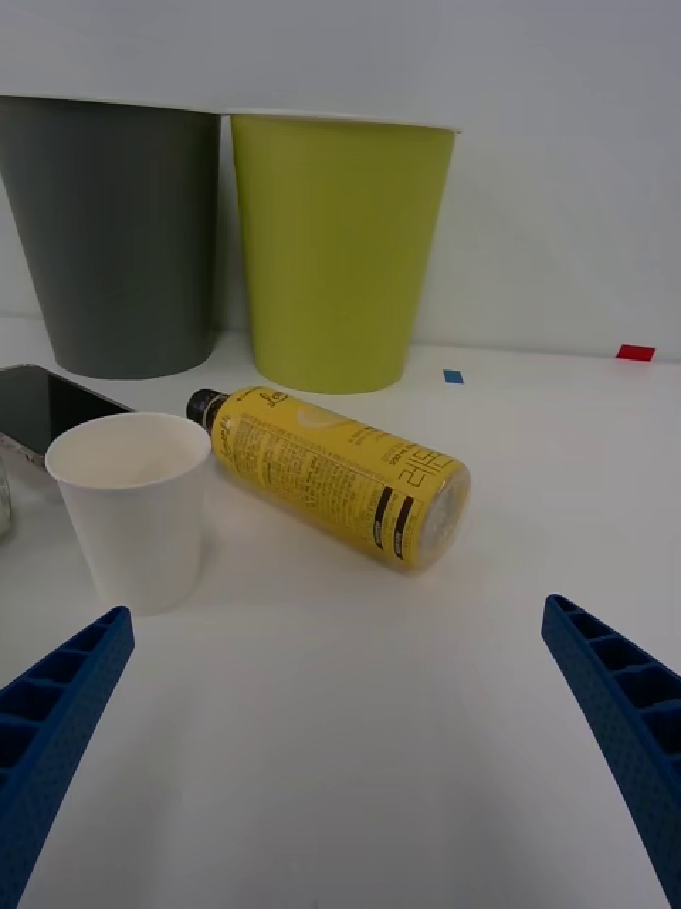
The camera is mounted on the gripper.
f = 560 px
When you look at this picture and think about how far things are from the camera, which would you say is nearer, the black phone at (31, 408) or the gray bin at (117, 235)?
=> the black phone
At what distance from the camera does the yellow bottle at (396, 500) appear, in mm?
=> 289mm
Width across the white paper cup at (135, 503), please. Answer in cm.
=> 6.1cm
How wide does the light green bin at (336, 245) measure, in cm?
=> 16.4cm
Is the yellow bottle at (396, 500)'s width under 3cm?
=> no
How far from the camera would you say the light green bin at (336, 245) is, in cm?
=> 45.6cm
